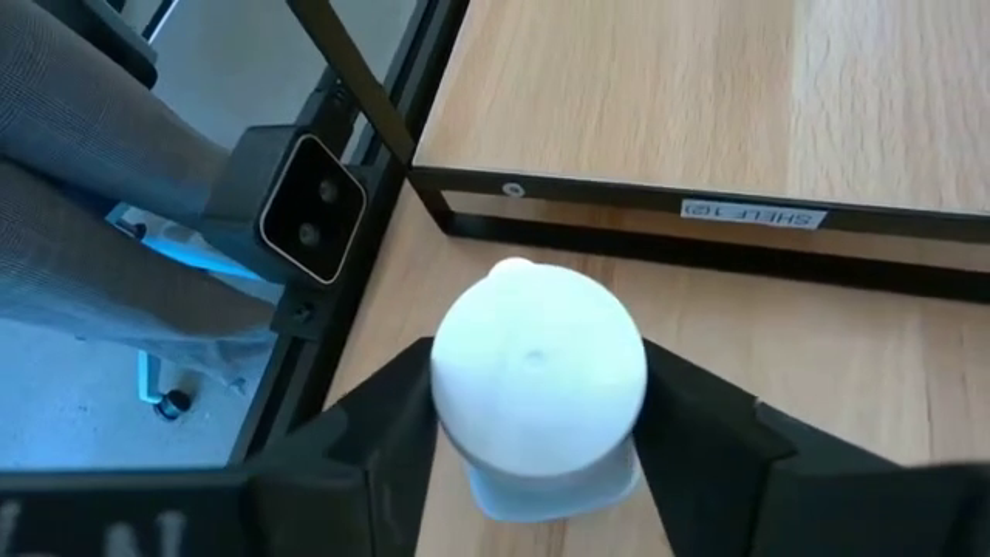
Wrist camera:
**From this photo, how wide is the white-capped white medicine bottle at 537,372? Report lengths in centimetres. Number only.**
3.6

**Sanity check: how long is the white-capped white medicine bottle at 537,372 really? Report lengths in centimetres. Number only.**
5.2

**What's the camera depth reading for the white-capped white medicine bottle at 537,372? Report lengths in centimetres. Number only.**
8.5

